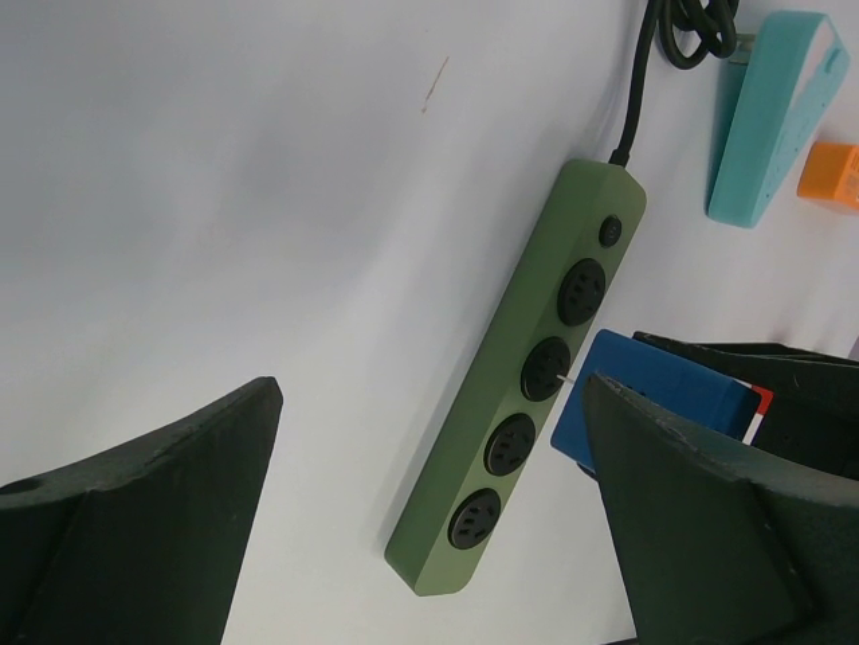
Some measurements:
Q1. Please tell me how long the green power strip is. A rough figure will do. Write numbers in words.
A1. twenty-three centimetres

Q2. Does the green power strip fit in 6.9 centimetres of space side to side?
A2. yes

